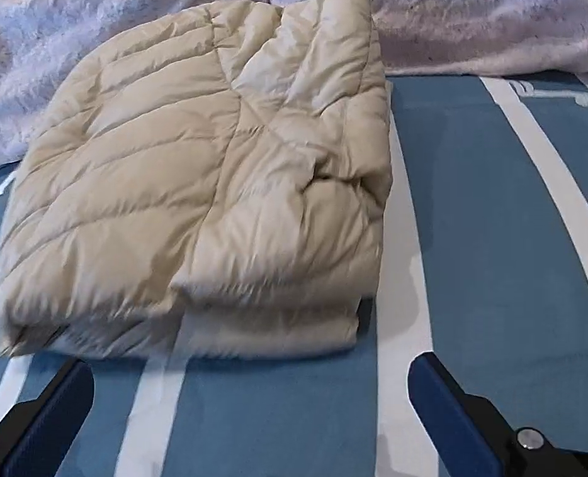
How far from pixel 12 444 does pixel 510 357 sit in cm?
20.1

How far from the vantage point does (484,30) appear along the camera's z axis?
32.4 centimetres

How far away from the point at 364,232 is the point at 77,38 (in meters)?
0.46

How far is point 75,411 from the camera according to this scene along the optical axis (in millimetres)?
88

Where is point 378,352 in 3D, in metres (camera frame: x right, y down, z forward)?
(0.043, 0.057, 0.186)

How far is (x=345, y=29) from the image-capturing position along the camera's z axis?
0.742 ft

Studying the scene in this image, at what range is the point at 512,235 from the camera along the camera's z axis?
214 mm

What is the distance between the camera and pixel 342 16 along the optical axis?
0.756 feet

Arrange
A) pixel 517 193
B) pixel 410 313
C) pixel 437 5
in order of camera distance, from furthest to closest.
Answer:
pixel 437 5
pixel 517 193
pixel 410 313

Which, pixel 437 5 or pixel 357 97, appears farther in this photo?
pixel 437 5

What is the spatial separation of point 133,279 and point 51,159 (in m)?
0.15

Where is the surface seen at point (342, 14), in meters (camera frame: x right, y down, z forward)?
(0.037, -0.152, 0.231)

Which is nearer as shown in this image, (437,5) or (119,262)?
(119,262)

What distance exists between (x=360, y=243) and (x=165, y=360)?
130 millimetres

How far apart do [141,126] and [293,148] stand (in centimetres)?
10.1

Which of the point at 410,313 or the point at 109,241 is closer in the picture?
the point at 109,241

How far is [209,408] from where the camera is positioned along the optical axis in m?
0.18

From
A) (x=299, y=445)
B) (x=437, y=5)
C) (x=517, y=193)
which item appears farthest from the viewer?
(x=437, y=5)

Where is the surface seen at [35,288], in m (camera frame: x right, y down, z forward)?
(-0.133, 0.026, 0.167)

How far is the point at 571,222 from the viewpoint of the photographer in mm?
208

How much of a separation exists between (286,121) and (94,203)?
0.11 m

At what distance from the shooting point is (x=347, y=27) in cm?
22.6

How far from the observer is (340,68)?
0.22 metres
